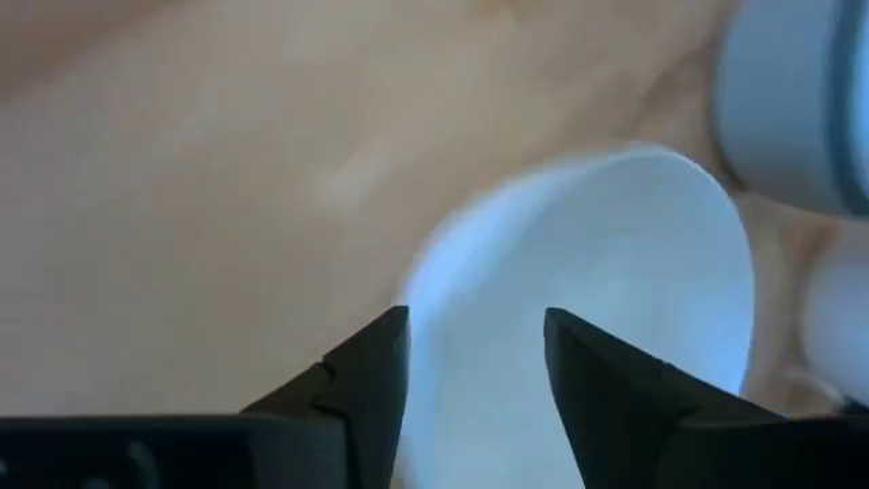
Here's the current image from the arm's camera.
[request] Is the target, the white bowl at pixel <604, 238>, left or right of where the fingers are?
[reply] The white bowl at pixel <604, 238>? right.
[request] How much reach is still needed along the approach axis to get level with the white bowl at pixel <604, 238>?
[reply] Around 7.3 cm to go.
